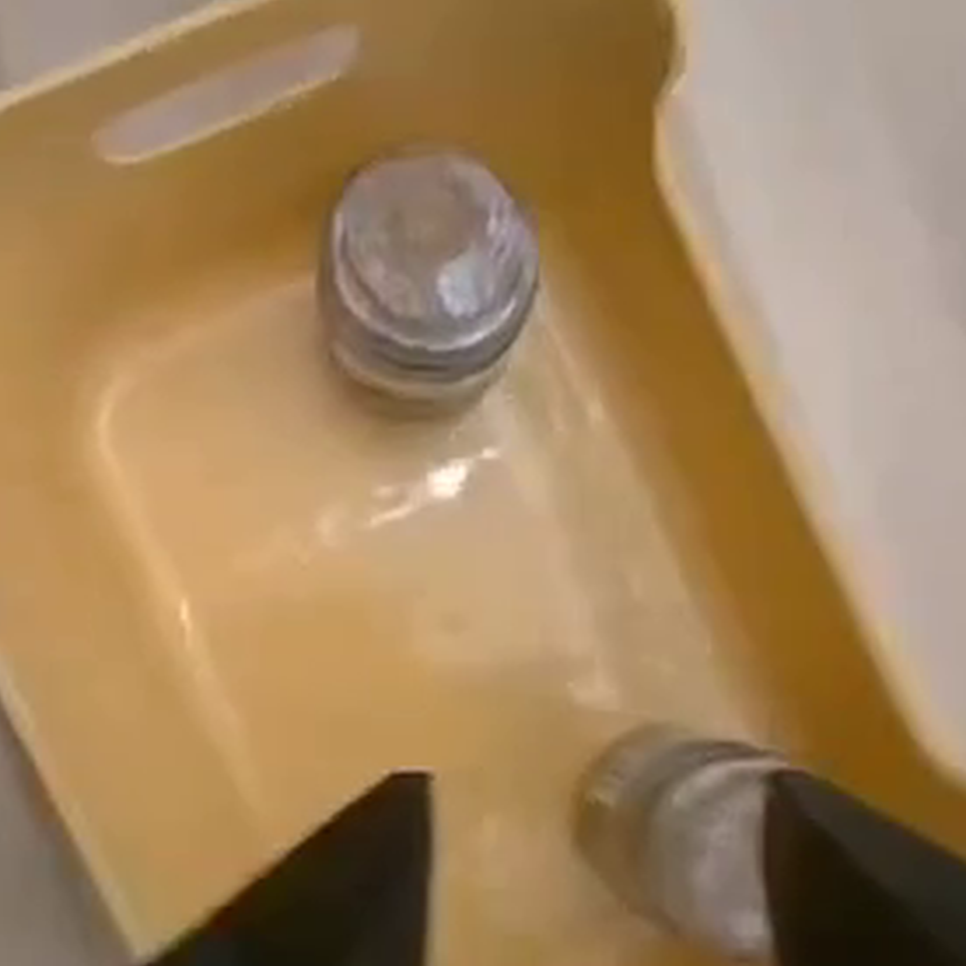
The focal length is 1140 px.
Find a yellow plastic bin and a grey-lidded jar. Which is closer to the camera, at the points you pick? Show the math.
Yellow plastic bin: pixel (299, 593), depth ≈ 24.4 cm
Grey-lidded jar: pixel (432, 239), depth ≈ 18.8 cm
Comparison: 18.8 < 24.4
Closer to the camera: grey-lidded jar
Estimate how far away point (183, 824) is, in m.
0.208
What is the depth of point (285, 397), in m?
0.244
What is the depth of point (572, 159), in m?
0.222
